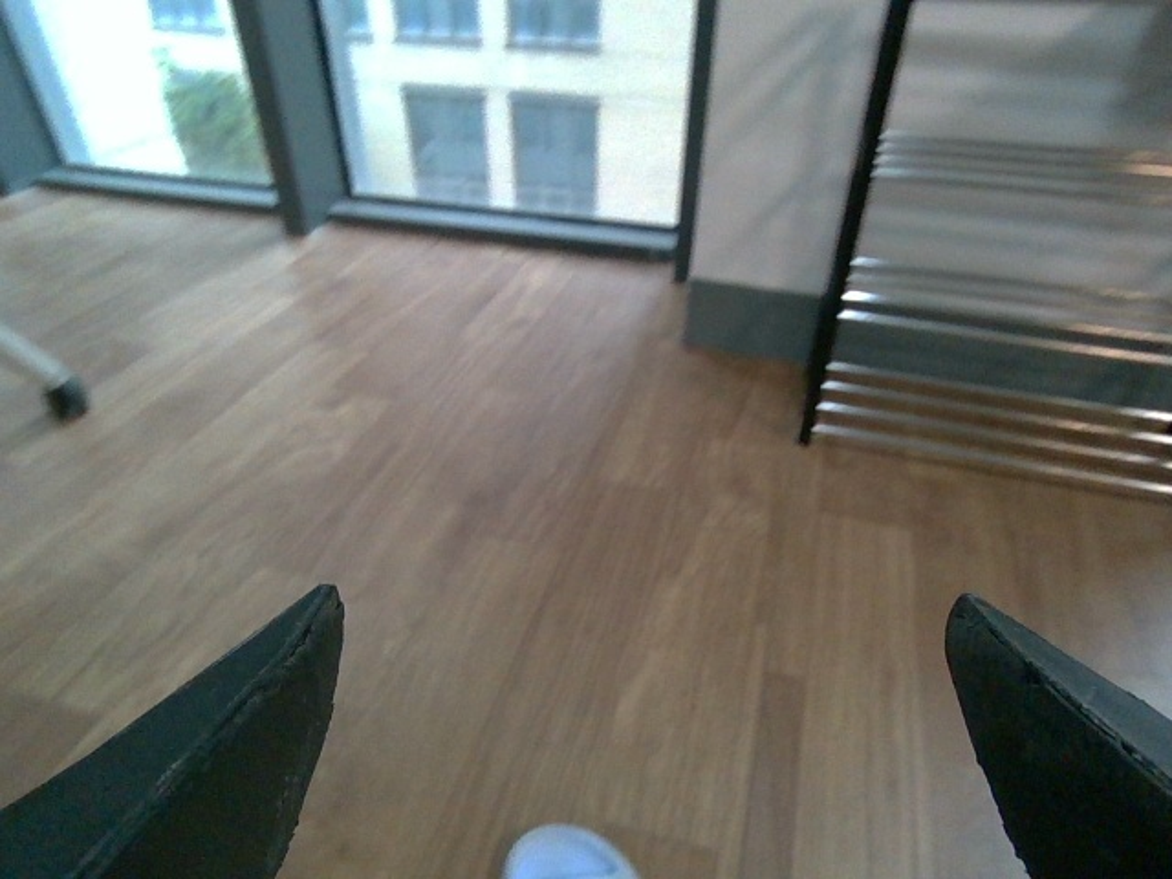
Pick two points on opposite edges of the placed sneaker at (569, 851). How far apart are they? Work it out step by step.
Real size ≈ 8.2 cm
Endpoints: (511, 851), (618, 851)
Apparent size = 618 - 511 = 107 px
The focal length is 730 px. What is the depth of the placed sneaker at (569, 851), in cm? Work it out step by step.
Distance from the camera = focal length * real size / apparent size = 730 * 8.2 / 107 = 55.9 cm
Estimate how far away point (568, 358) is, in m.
1.191
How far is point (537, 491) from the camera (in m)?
0.902
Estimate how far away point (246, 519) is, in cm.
85.6
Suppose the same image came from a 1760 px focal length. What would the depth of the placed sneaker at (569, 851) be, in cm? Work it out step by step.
Distance from the camera = focal length * real size / apparent size = 1760 * 8.2 / 107 = 134.9 cm
